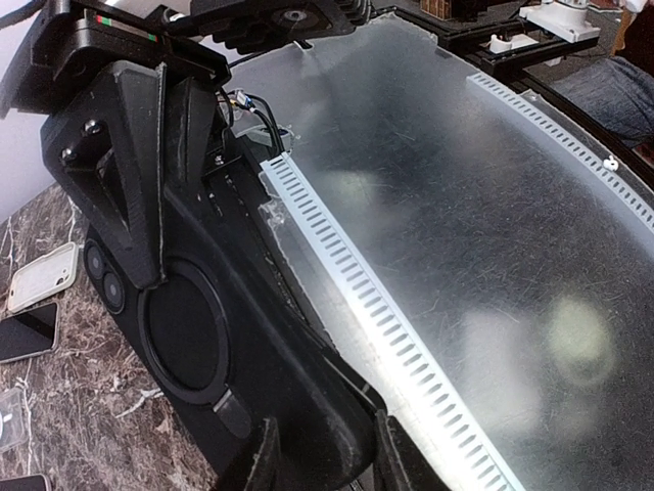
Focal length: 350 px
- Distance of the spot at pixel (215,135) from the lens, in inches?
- 19.1 in
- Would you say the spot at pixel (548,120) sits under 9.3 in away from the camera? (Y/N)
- N
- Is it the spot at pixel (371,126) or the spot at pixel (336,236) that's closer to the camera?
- The spot at pixel (336,236)
